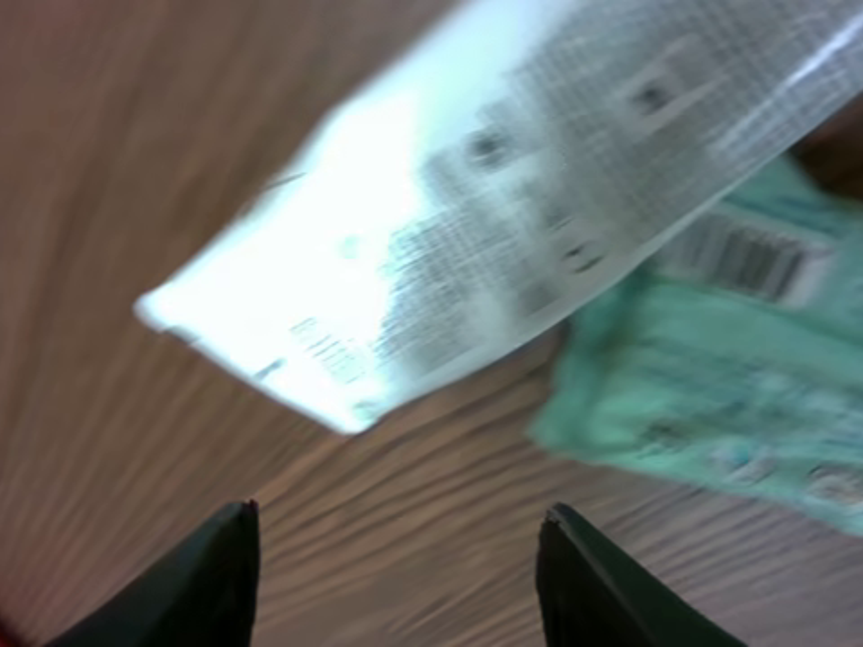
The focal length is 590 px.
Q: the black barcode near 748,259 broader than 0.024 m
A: No.
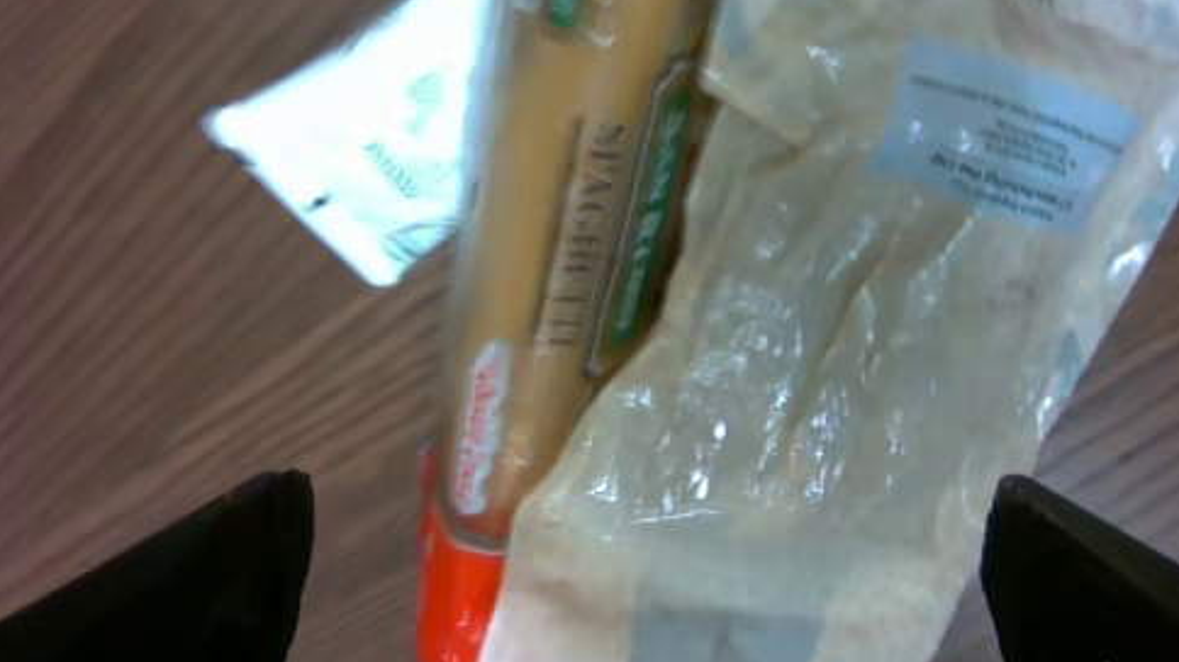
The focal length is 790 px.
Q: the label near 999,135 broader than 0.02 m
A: Yes.
